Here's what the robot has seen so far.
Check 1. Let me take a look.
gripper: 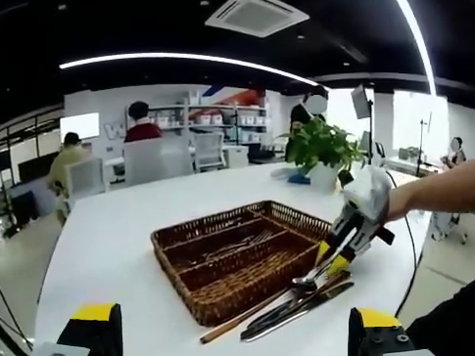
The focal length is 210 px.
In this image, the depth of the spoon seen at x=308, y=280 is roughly 30.4 centimeters.
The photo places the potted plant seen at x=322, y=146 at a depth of 80.0 centimeters.
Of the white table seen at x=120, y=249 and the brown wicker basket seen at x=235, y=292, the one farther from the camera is the white table.
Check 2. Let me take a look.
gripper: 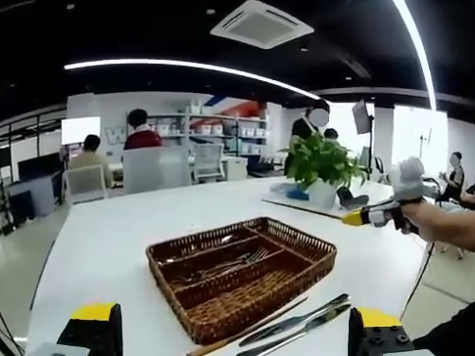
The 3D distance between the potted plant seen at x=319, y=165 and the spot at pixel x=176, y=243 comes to 64.9 centimeters.
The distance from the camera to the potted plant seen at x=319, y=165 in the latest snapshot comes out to 81.8 centimeters.
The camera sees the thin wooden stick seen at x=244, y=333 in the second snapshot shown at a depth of 24.1 centimeters.
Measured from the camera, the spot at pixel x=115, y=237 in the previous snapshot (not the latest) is 49.2 centimeters away.
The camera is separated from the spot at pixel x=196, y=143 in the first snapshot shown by 296.1 centimeters.
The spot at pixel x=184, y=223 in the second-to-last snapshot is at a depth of 46.4 centimeters.
